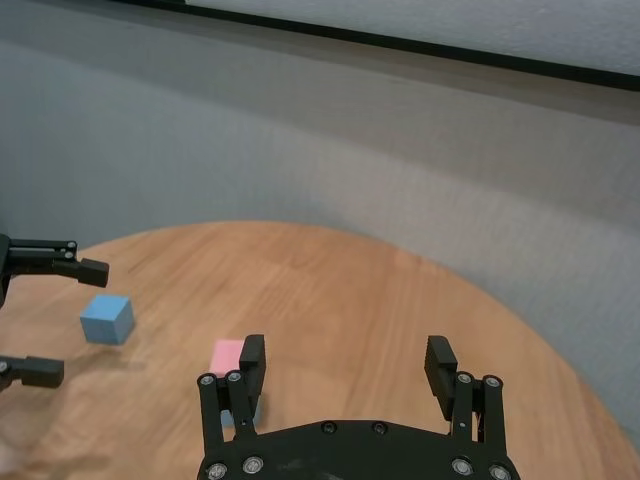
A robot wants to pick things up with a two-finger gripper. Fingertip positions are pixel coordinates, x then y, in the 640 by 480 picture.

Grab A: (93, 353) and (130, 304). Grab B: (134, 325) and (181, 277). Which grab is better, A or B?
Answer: A

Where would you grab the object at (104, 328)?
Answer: [[81, 358], [138, 300]]

